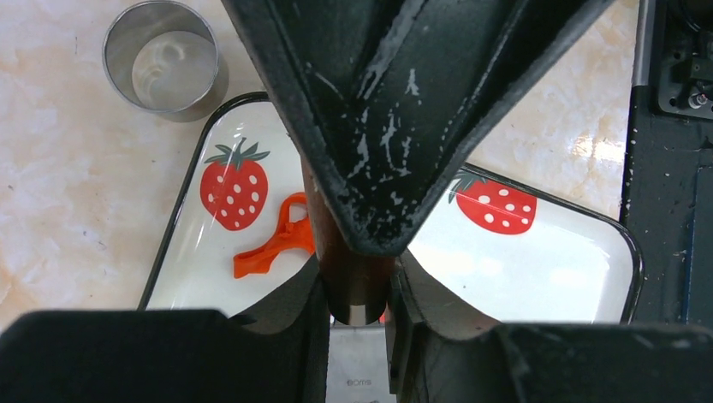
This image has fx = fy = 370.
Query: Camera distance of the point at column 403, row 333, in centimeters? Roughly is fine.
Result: About 10 cm.
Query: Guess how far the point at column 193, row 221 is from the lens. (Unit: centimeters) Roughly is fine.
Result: About 26 cm.
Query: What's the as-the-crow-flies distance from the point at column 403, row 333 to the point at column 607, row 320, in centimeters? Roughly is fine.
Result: About 29 cm.
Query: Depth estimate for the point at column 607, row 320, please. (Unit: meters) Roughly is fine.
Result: About 0.30 m.
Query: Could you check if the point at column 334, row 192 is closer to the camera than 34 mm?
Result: No.
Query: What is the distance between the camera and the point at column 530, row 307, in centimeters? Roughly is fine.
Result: About 29 cm.
